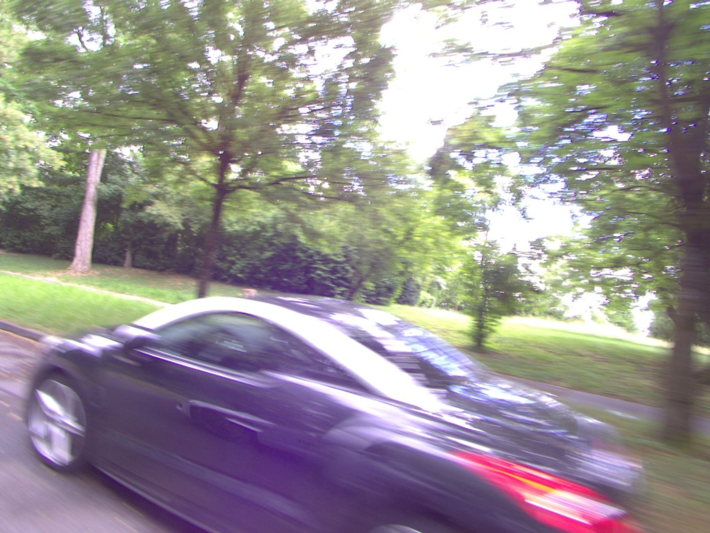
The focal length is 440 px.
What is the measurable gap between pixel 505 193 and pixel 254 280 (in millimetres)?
14037

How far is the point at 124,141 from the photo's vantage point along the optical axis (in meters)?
8.19

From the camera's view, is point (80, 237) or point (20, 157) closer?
point (20, 157)

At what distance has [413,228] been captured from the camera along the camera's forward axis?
15320 millimetres

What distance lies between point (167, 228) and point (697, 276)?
18886 mm

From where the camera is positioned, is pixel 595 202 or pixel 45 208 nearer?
pixel 595 202

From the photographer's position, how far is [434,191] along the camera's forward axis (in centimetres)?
1430

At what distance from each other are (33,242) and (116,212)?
508 cm

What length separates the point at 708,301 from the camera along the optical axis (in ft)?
15.2

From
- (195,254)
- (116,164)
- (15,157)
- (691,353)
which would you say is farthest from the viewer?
(116,164)

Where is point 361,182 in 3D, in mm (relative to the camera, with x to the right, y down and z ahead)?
(110, -1434, 7849)

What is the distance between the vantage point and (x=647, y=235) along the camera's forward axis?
13.5 metres

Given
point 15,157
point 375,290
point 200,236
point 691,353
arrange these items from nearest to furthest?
point 691,353 < point 15,157 < point 375,290 < point 200,236

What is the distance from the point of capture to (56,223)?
23.7 m

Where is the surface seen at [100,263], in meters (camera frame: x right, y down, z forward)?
(-13.54, -0.13, 23.03)

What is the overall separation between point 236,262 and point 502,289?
1160cm

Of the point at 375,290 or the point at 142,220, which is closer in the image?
the point at 375,290

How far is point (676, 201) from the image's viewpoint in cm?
490

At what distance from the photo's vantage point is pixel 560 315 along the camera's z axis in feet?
150

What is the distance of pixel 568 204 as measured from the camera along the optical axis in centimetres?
1449

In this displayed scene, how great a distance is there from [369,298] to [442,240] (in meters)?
5.15

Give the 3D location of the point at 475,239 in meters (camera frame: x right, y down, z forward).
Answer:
(3.03, -0.65, 11.11)

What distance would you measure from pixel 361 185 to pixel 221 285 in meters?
12.9
